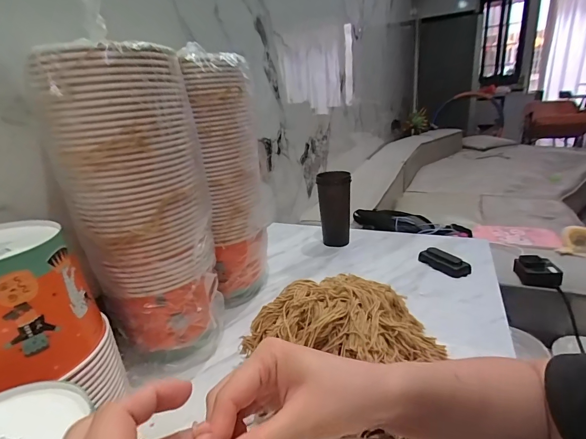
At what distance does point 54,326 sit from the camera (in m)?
0.33

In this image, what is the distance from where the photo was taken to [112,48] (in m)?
0.37

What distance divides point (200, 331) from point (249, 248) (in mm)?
169

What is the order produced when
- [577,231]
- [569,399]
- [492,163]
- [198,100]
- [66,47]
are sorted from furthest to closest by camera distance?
[492,163], [577,231], [198,100], [66,47], [569,399]

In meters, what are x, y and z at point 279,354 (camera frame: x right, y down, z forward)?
(-0.009, 0.094, 0.232)

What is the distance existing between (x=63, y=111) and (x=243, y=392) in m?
0.37

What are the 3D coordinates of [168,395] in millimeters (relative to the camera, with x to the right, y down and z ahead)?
(-64, 91, 173)

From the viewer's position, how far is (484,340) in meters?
0.52

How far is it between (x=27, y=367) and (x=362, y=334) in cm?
33.5

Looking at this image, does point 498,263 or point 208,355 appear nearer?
point 208,355

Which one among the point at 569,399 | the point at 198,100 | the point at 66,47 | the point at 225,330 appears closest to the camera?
the point at 569,399

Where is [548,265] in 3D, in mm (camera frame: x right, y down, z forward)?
(577, 103, 759)

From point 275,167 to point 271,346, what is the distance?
84.9cm

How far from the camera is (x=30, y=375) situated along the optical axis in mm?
315

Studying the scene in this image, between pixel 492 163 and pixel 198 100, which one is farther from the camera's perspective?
pixel 492 163

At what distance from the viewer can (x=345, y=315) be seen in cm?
40.0

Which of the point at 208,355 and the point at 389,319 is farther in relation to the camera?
the point at 208,355

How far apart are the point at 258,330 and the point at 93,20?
1.387 ft

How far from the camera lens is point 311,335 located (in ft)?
1.27

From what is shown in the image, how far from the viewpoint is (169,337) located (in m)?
0.48

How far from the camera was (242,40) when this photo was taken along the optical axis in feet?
3.23

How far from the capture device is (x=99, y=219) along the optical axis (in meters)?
0.42

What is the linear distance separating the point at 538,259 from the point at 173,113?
82.2cm
